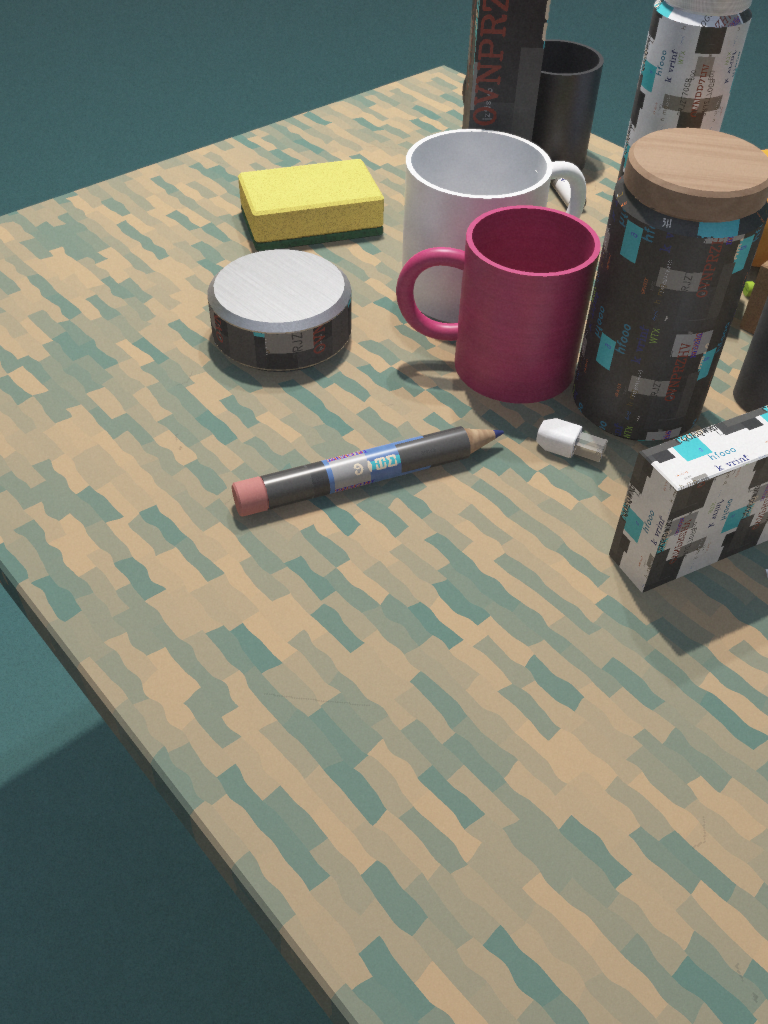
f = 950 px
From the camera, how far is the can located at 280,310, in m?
About 0.54 m.
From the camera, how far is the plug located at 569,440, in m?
About 0.51 m.
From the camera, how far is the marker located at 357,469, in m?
About 0.48 m.
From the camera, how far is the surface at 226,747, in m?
About 0.39 m.
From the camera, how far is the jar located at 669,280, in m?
About 0.45 m.
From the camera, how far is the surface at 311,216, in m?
About 0.64 m.
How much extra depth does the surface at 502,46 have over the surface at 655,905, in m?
Just about 0.22 m.
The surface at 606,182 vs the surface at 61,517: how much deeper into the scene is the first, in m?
About 0.25 m.
